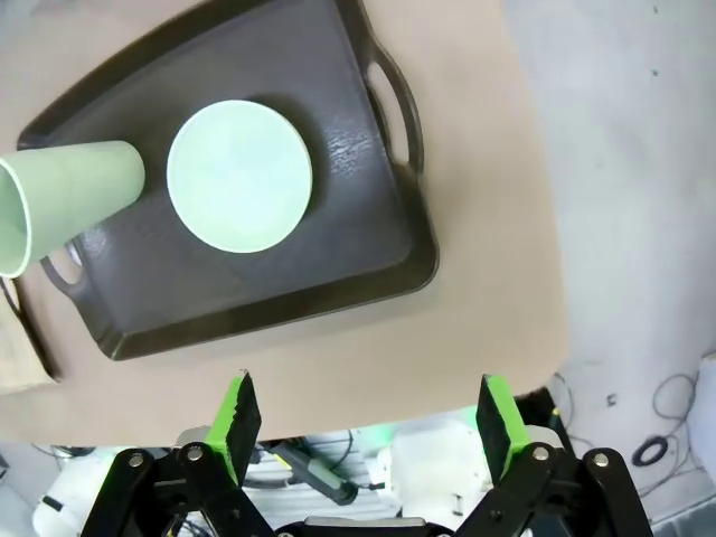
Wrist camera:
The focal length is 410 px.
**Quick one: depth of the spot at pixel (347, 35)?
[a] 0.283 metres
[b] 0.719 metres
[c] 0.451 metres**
[a]

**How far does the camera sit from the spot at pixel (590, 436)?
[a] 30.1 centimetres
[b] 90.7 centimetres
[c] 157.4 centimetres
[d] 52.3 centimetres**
[c]

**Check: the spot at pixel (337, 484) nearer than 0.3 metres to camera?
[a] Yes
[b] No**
[b]

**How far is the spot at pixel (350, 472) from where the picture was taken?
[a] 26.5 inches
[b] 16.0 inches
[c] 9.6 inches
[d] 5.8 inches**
[a]

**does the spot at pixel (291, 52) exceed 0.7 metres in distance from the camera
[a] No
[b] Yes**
[a]

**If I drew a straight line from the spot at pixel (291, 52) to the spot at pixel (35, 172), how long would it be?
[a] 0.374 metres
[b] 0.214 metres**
[b]

